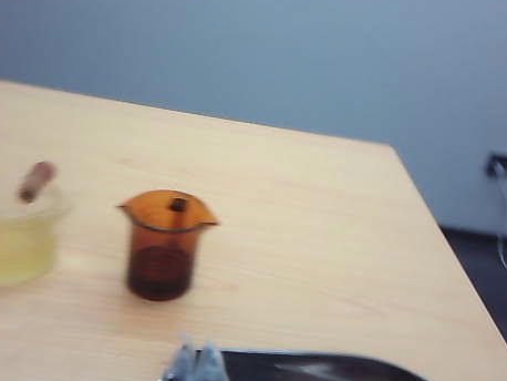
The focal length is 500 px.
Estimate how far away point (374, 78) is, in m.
1.825
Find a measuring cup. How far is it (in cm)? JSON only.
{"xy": [168, 218], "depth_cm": 38.0}
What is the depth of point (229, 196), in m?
0.522
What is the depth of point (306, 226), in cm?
49.0
